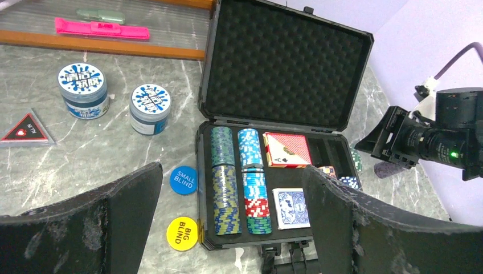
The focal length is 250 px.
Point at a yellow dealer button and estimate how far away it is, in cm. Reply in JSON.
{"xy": [181, 233], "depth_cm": 38.4}
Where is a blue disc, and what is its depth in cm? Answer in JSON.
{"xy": [183, 179], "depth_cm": 42.2}
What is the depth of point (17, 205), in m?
0.328
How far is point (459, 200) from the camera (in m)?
0.661
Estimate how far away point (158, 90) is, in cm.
40.6
